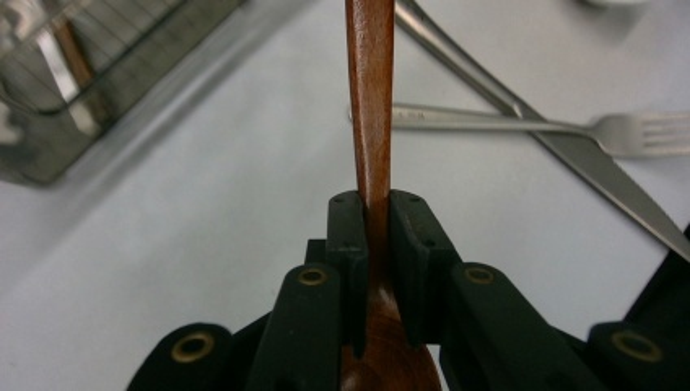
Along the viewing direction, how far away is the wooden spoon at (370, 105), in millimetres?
about 99 mm

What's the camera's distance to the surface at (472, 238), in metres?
about 0.179 m

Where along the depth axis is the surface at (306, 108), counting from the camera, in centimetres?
about 18.4 cm

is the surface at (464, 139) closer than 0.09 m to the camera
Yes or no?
no

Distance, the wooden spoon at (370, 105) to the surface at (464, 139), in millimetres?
about 106 mm

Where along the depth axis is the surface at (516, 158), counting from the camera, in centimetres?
about 18.8 cm

